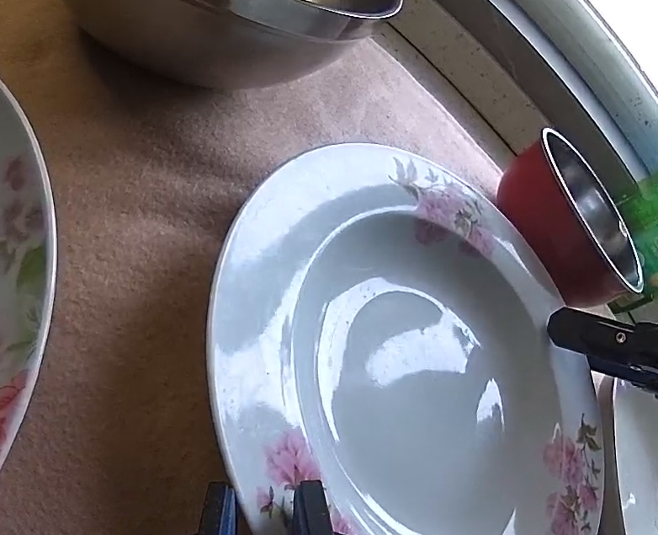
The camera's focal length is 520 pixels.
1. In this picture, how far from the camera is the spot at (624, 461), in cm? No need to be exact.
29 cm.
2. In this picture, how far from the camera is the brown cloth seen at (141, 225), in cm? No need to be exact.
16 cm.
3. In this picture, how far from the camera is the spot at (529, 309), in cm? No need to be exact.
23 cm.
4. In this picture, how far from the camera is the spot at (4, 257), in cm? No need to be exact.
10 cm.
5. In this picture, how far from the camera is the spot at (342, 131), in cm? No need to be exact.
24 cm.
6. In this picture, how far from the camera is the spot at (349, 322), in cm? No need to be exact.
17 cm.
